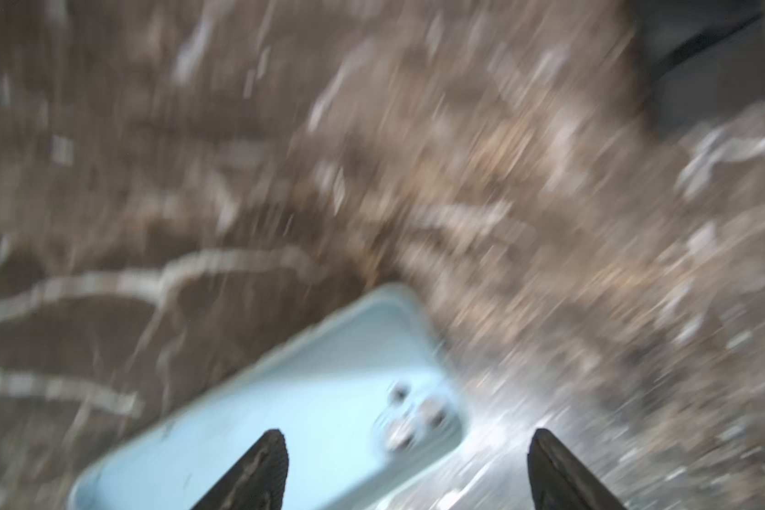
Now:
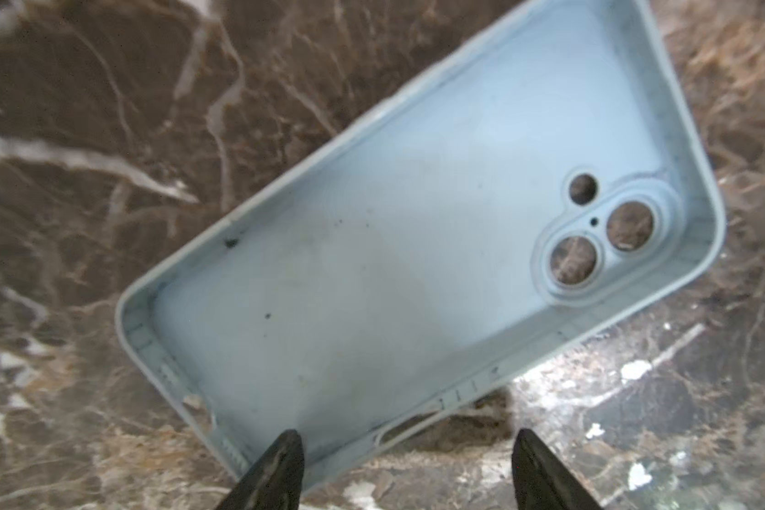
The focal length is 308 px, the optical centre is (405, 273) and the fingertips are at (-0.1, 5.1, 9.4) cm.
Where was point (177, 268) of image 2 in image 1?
[122, 456]
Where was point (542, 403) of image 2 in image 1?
out of view
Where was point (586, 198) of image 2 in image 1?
[401, 398]
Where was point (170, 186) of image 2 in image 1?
[123, 407]
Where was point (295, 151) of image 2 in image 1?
[218, 374]
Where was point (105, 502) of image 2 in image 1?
out of view
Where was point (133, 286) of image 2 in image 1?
[85, 471]
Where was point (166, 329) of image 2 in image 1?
[105, 496]
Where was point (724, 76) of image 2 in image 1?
[469, 331]
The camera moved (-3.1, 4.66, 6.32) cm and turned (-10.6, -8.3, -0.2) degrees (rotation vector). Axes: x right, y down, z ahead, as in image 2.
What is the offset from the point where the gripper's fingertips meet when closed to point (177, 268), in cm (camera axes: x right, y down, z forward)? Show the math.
Same point in image 1: (122, 456)
Lens distortion: small, but non-square pixels can throw off triangulation
Estimated depth ≈ 8.7 cm
Right of the camera = (x - centre x) × depth / focal length = (177 - 405) × 8.7 / 308 = -6.4 cm
Down from the camera = (y - centre y) × depth / focal length = (268 - 273) × 8.7 / 308 = -0.1 cm
From the fingertips = (right, down, depth) - fingertips = (-6.4, -0.1, 8.7) - (-0.1, 5.1, 9.4) = (-6.3, -5.2, -0.7) cm
Is that point where the fingertips would close? no
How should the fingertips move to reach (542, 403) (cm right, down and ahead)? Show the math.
Same point in image 1: out of view, so can't triangulate
Estimated depth ≈ 10.0 cm
Right of the camera ≈ 4.4 cm
Down from the camera ≈ 3.9 cm
From the fingertips = (right, down, depth) - fingertips = (4.4, 3.9, 10.0) - (-0.1, 5.1, 9.4) = (4.5, -1.2, 0.6) cm
Is that point where the fingertips would close? maybe
